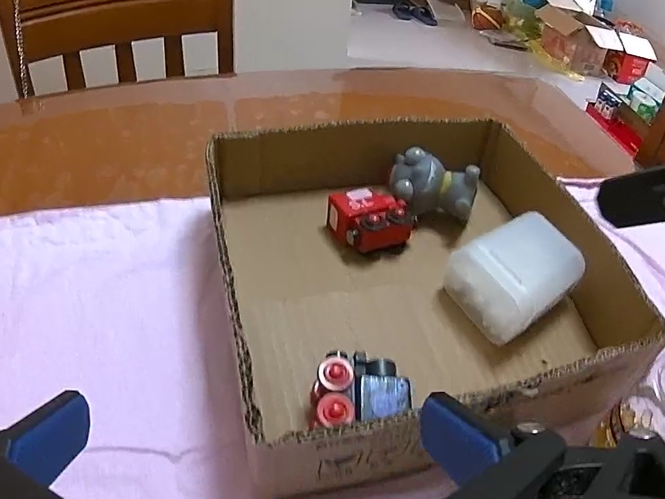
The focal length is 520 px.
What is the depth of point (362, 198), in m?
0.36
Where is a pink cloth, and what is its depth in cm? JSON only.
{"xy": [95, 294], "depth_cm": 35.4}
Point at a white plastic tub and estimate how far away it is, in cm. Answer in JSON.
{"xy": [515, 276], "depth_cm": 28.4}
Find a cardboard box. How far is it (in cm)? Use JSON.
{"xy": [629, 287], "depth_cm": 26.3}
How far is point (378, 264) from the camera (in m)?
0.36
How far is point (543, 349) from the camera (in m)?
0.30
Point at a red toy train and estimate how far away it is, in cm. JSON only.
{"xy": [369, 221], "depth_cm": 34.6}
